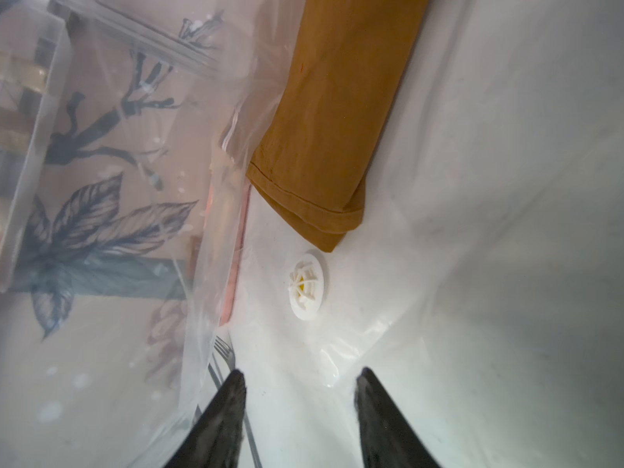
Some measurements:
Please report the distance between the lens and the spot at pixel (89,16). 51.8 cm
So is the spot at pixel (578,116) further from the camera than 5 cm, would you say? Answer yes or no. yes
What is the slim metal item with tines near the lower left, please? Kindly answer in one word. Fork
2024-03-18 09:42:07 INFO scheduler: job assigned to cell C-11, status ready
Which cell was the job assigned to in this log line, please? Cell C-11
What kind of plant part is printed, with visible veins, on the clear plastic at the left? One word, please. Leaves
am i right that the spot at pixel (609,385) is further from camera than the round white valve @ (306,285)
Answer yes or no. no
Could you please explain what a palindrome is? A palindrome is a word or phrase that reads the same forwards and backwards.
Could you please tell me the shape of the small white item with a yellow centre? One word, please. Round
